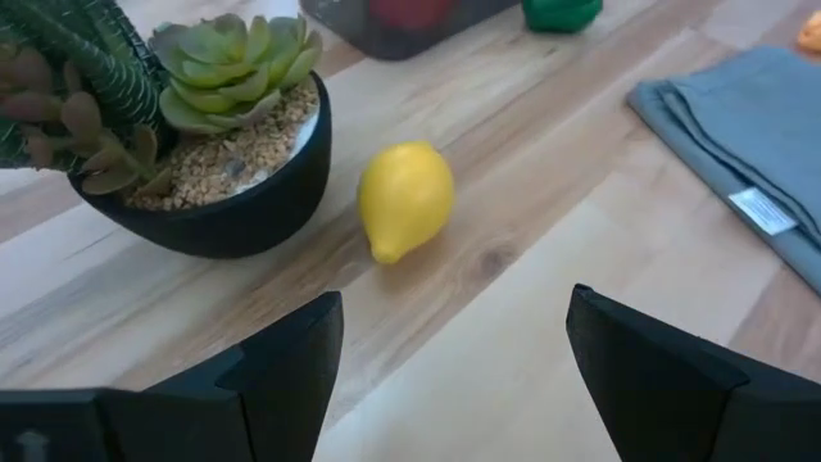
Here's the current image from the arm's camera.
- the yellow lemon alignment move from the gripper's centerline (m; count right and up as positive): [-0.014, +0.017]
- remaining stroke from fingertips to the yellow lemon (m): 0.075
